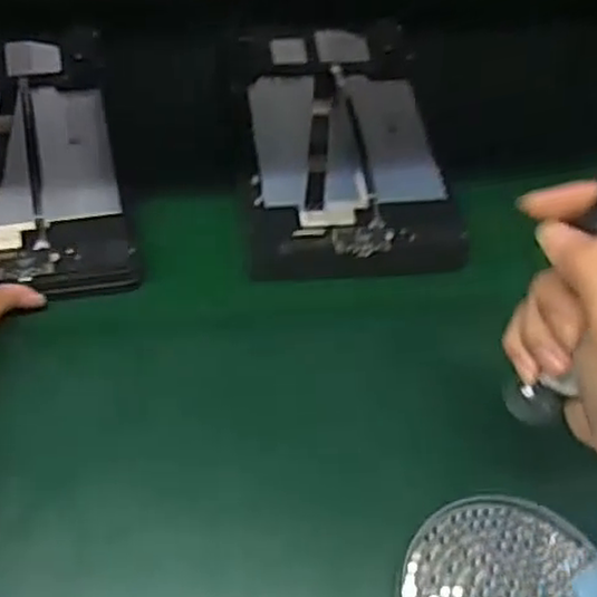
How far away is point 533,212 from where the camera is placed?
34.0 centimetres

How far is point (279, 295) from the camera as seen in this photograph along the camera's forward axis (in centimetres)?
51.9

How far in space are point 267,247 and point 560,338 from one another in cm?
24.4

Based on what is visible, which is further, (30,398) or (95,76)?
(95,76)

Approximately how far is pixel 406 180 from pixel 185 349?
208 mm

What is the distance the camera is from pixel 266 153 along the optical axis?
58.0 cm

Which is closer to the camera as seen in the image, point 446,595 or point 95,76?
point 446,595

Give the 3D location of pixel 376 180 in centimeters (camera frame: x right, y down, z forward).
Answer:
(5.4, -8.3, 57.0)

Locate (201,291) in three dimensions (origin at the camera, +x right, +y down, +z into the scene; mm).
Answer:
(-66, -4, 514)

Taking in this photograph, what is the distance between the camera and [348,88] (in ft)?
2.046

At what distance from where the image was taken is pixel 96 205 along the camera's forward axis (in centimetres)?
53.5

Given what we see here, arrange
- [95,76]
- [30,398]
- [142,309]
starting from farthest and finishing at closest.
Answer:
[95,76]
[142,309]
[30,398]

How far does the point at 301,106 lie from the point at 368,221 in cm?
11.8

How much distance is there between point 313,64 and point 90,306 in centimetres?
28.1

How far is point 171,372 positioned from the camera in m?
0.484

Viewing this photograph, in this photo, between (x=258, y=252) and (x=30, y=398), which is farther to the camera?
(x=258, y=252)

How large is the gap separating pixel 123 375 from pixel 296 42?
1.081 feet

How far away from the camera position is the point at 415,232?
21.60 inches

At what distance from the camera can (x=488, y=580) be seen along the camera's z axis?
0.418 meters

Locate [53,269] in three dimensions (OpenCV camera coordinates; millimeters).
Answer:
(-165, -19, 502)

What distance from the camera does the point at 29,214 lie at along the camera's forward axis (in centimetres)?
51.9

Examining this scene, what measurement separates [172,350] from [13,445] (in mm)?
116

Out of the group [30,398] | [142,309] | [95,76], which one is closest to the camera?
[30,398]
